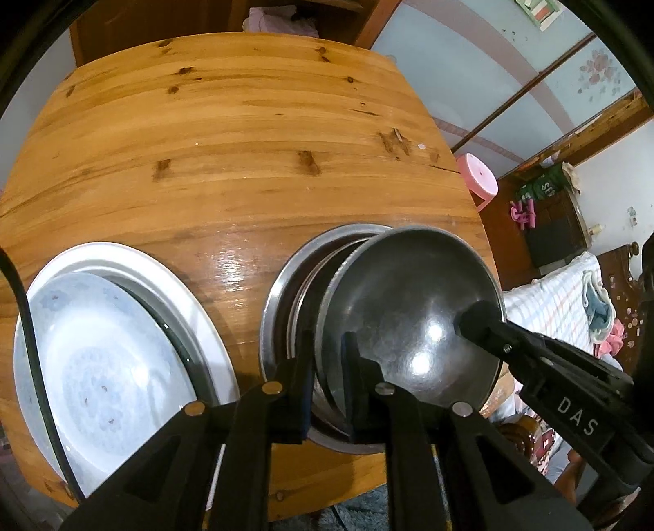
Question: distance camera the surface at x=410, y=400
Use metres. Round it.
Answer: About 0.07 metres from the camera.

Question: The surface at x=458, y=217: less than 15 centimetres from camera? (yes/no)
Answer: No

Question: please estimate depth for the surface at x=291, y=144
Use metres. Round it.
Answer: Roughly 0.22 metres from the viewpoint.

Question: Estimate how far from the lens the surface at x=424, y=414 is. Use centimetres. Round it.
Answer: The surface at x=424, y=414 sits about 7 centimetres away.

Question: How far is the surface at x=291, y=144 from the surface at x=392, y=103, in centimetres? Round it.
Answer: approx 20 centimetres

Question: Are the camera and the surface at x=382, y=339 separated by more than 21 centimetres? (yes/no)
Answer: No

